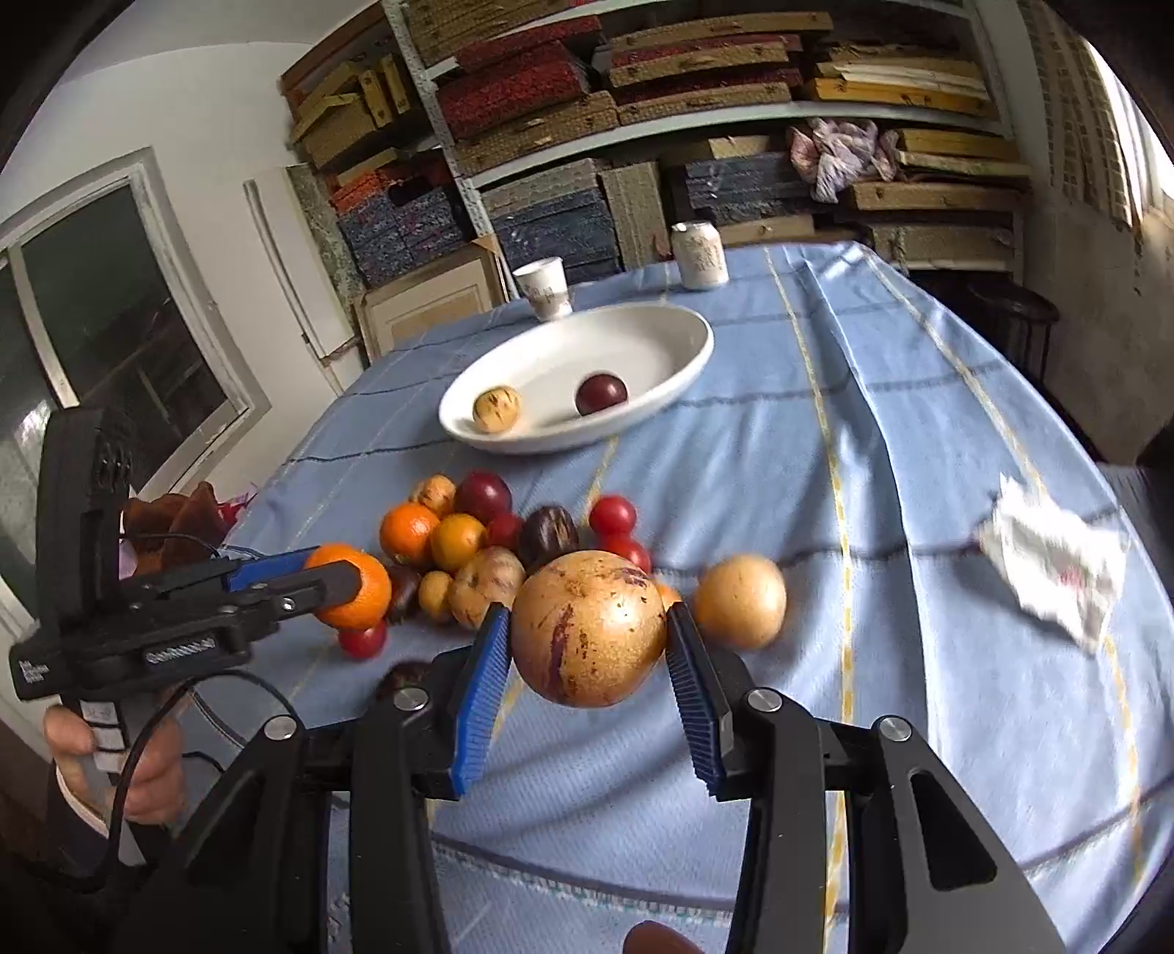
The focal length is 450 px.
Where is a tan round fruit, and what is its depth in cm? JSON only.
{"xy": [588, 617], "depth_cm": 10.7}
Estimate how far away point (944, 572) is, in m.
0.169
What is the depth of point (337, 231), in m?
1.381
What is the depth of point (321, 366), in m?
1.427
